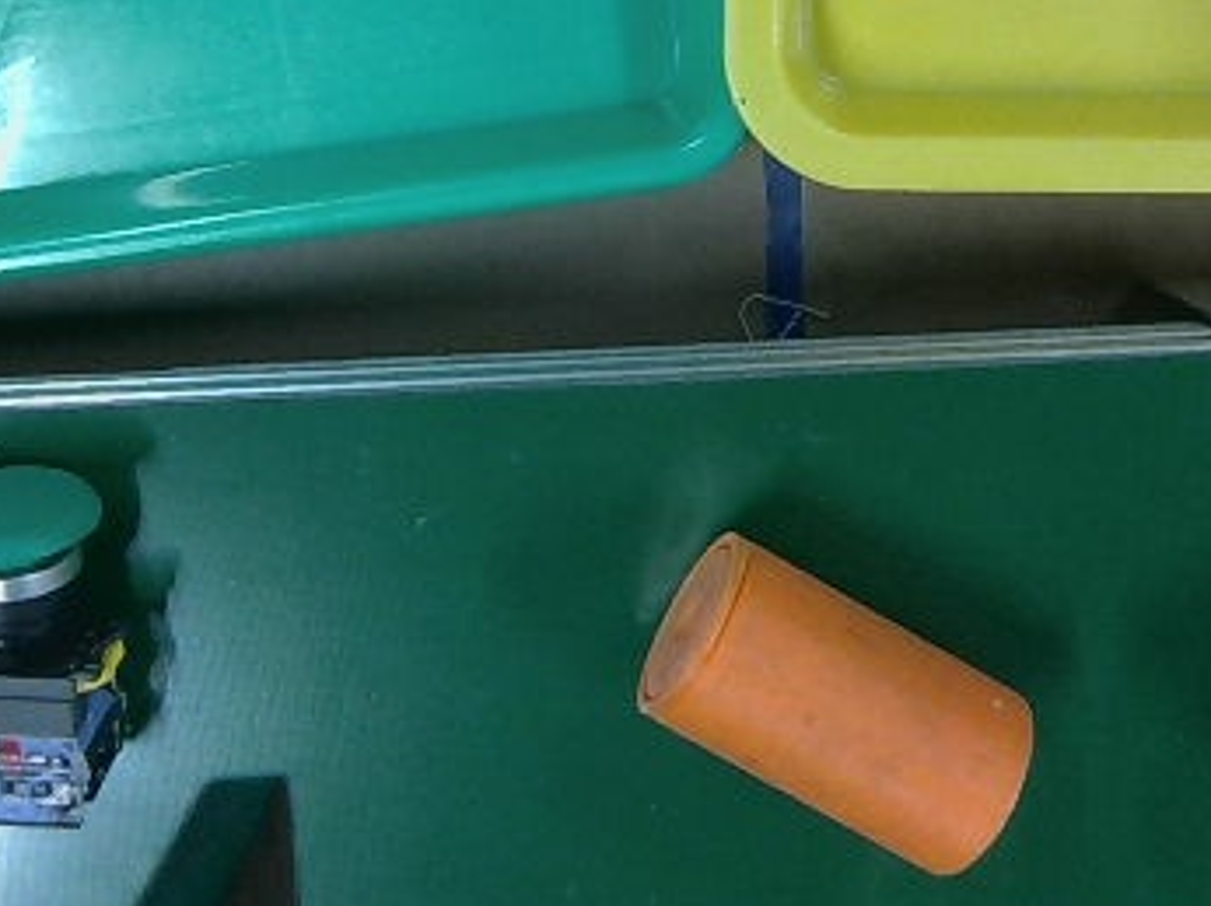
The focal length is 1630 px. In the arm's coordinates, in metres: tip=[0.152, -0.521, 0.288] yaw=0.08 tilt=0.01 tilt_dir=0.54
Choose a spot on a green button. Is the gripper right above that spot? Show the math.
Green button: pixel (8, 515)
Where the gripper would land: (699, 363)
Offset right in the picture: about -0.160 m
Offset up in the picture: about -0.031 m
Picture right, in the arm's axes = (cos(yaw), sin(yaw)) = (cos(0.08), sin(0.08)) = (0.997, 0.080)
Picture up, in the arm's axes = (-sin(yaw), cos(yaw)) = (-0.080, 0.997)
Move = offset right * picture right + offset up * picture up = -0.160 * (0.997, 0.080) + (-0.031) * (-0.080, 0.997) = (-0.157, -0.044) m
Goal = tip + move = (0.152, -0.521) + (-0.157, -0.044) = (-0.005, -0.565) m
Length of the move = sqrt((-0.157)^2 + (-0.044)^2) = 0.163 m
Lined up (within 0.02 m)? 0.163 >= 0.02, so no
